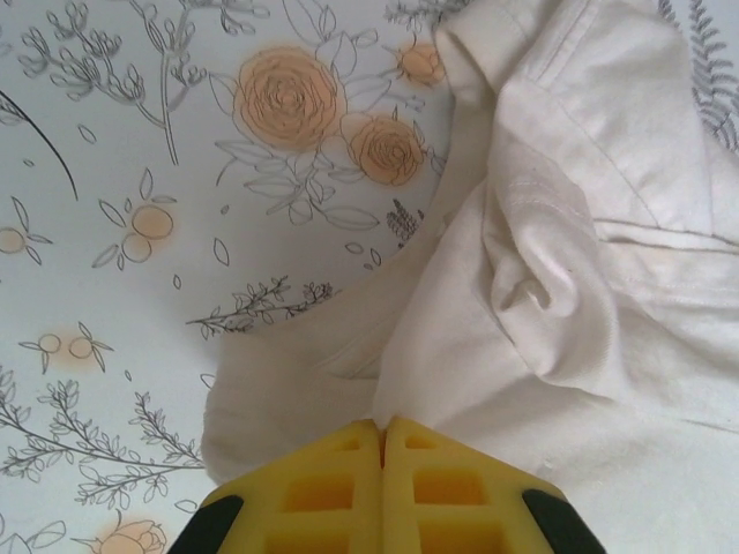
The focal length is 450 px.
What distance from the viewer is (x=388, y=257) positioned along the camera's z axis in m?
0.17

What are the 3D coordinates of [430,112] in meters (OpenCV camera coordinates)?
(0.023, -0.066, 0.178)

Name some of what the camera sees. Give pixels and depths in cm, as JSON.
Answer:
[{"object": "cream-white t-shirt", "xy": [554, 290], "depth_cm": 13.7}]

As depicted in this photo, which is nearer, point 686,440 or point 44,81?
point 44,81

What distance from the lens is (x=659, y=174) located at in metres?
0.18

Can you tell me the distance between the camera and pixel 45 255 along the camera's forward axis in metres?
0.14

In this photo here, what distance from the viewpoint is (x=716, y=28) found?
21.7cm

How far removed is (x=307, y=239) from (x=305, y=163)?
2.8 cm

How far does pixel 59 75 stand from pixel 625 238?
21.4cm

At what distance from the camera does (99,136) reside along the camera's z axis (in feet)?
0.49

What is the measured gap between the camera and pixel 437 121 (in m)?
0.18

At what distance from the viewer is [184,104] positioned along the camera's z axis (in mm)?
156

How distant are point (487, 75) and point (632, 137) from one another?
0.201 feet

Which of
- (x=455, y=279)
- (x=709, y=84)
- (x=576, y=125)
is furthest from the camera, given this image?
(x=709, y=84)

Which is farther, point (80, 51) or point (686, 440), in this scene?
point (686, 440)

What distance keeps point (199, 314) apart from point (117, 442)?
4.8 cm

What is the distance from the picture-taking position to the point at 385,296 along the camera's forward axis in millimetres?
162

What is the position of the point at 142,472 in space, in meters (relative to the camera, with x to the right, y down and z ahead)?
(-0.076, 0.064, 0.147)
